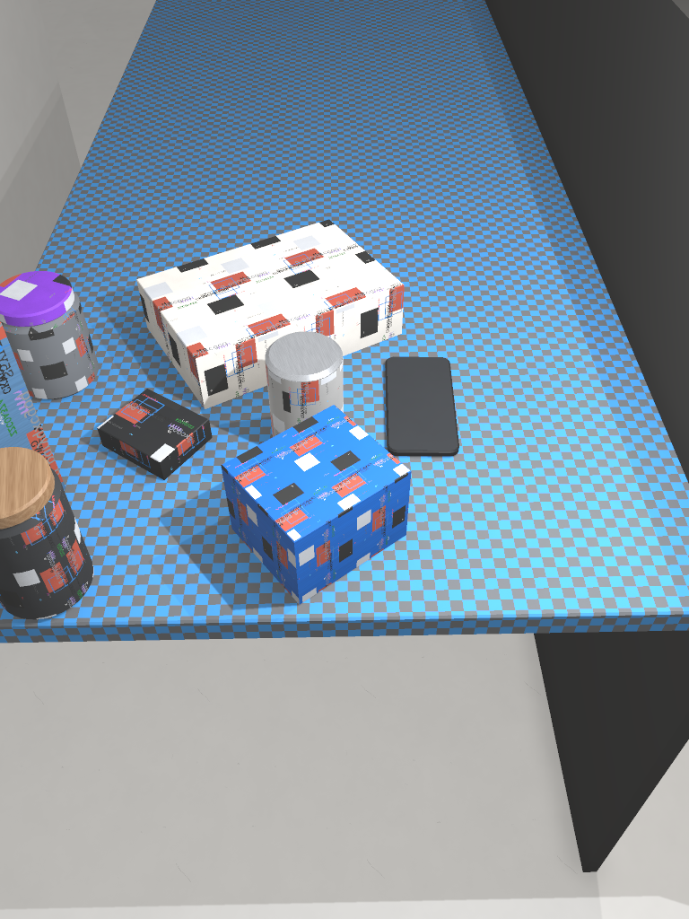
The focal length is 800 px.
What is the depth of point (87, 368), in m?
0.874
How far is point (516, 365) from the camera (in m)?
0.911
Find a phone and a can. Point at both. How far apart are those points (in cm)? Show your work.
Phone: pixel (420, 407), depth ~ 85.2 cm
Can: pixel (302, 378), depth ~ 73.3 cm
Difference in the image plane ~ 12.1 cm
Depth difference = 85.2 - 73.3 = 11.9 cm
Straight-line distance = sqrt(difference in the image plane**2 + depth difference**2) = sqrt(12.1**2 + 11.9**2) = 17.0 cm
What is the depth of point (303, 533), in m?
0.633
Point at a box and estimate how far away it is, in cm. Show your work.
Location: (267, 303)
Opposite edges: (161, 347), (388, 271)
Size in the image = sqrt((388 - 161)**2 + (347 - 271)**2) = 239 px
True size ~ 27.4 cm
Distance from the camera = focal length * true size / size in the image = 800 * 27.4 / 239 = 91.7 cm
